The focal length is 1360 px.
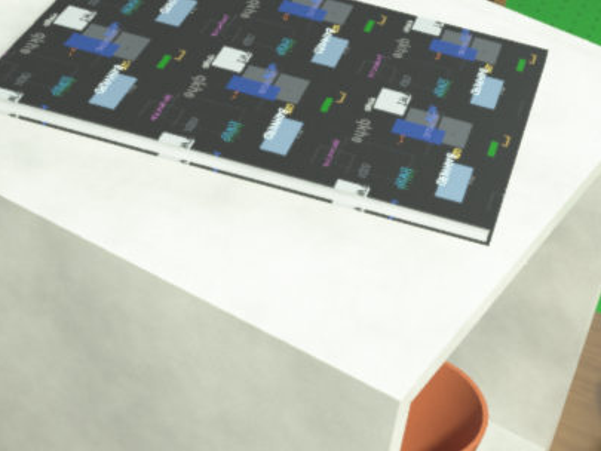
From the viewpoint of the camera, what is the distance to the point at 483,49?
66.0 cm

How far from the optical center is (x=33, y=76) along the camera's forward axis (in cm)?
59.8

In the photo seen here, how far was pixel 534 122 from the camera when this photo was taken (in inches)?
24.86

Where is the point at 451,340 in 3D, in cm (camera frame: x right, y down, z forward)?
(5.7, 4.3, 51.0)

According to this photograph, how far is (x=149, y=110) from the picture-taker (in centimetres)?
58.7

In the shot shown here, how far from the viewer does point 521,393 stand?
2.718ft

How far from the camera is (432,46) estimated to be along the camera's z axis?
0.657 m

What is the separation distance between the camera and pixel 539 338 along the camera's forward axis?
31.45 inches

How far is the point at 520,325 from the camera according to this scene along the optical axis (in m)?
0.802

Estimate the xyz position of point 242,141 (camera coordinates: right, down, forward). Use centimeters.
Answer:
(-2.4, -3.5, 57.7)

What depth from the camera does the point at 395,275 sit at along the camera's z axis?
0.534m
